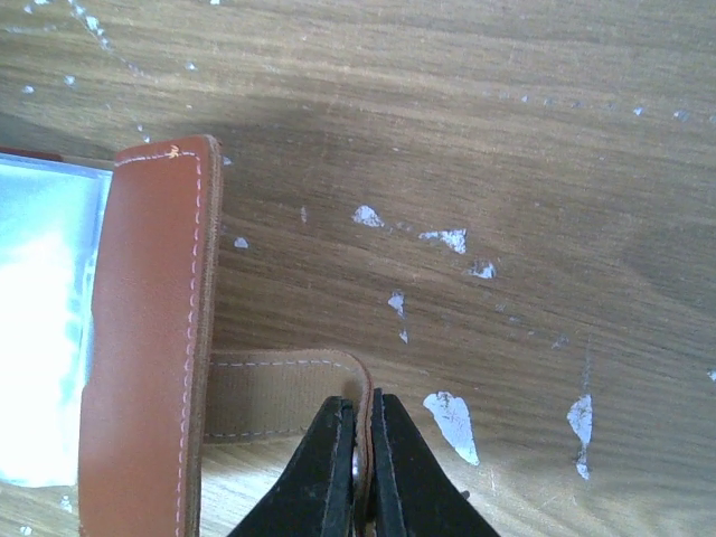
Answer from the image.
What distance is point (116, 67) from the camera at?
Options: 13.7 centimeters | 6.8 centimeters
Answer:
13.7 centimeters
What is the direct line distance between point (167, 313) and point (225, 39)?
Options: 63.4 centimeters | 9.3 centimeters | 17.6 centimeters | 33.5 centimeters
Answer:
9.3 centimeters
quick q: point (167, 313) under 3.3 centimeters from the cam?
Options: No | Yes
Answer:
No
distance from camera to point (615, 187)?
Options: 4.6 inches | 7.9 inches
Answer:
4.6 inches
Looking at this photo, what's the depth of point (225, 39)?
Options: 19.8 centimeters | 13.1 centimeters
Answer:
13.1 centimeters
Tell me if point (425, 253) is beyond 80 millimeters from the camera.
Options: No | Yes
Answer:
Yes
